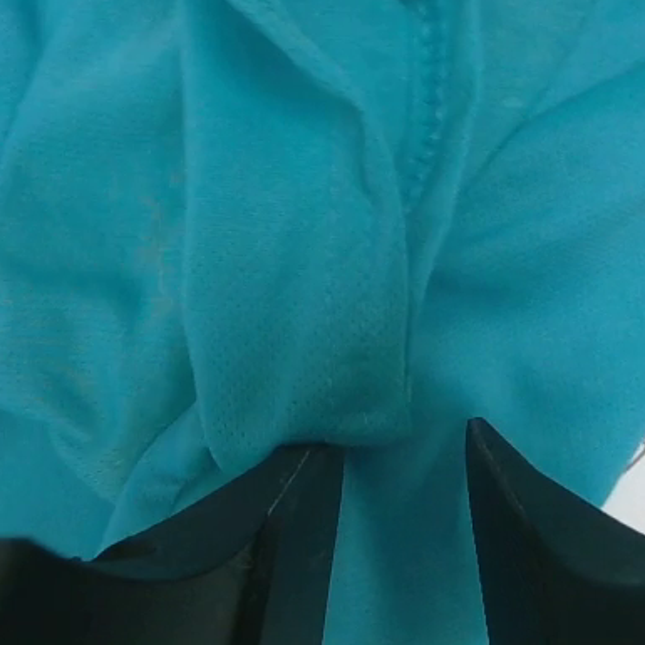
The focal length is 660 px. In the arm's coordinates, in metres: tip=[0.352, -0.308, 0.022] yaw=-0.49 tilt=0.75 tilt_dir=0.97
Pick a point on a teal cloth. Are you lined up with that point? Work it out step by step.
Teal cloth: pixel (230, 200)
Going straight down, the gripper lands at: (399, 428)
Offset right in the image ≈ -0.033 m
Offset up in the image ≈ 0.049 m
Image right, in the arm's axes = (cos(yaw), sin(yaw)) = (cos(-0.49), sin(-0.49)) = (0.882, -0.471)
Image up, in the arm's axes = (-sin(yaw), cos(yaw)) = (0.471, 0.882)
Move = offset right × image right + offset up × image up = -0.033 × (0.882, -0.471) + 0.049 × (0.471, 0.882) = (-0.006, 0.059) m
Target = tip + move = (0.352, -0.308) + (-0.006, 0.059) = (0.346, -0.249) m
Distance to move = √((-0.006)² + 0.059²) = 0.059 m
Lined up (within 0.02 m)? 0.059 ≥ 0.02, so no
